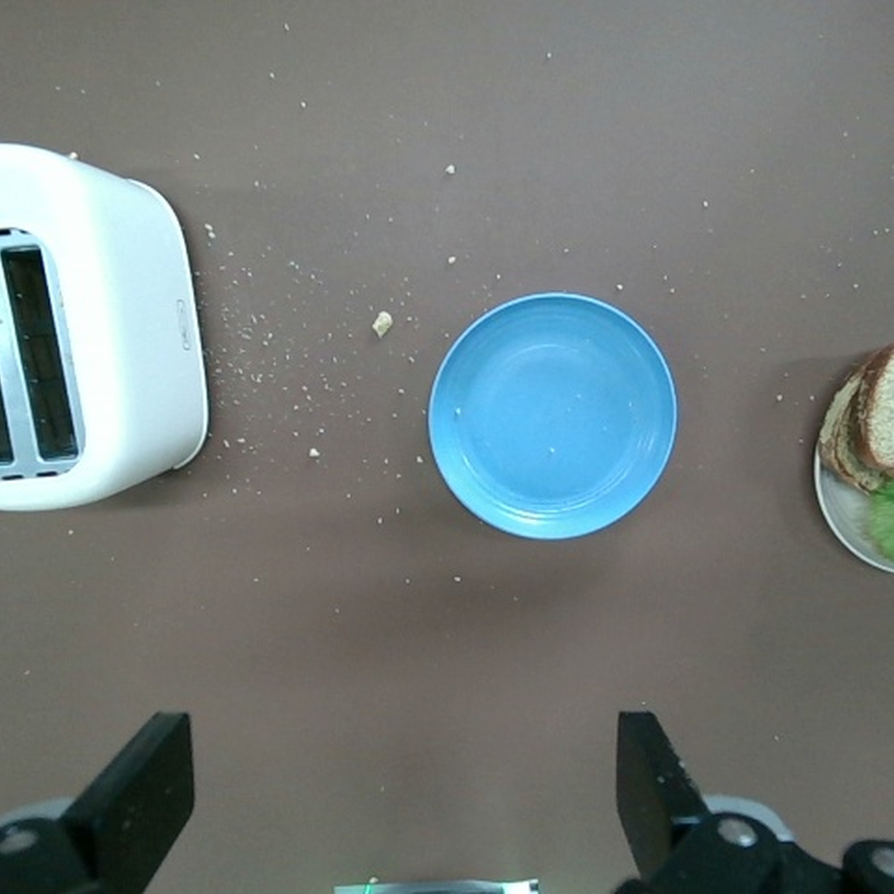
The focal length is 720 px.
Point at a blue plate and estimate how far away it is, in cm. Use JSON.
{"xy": [552, 395], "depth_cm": 59.1}
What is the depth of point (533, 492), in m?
0.605
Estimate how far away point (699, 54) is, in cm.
54.9
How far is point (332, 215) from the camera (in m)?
0.573
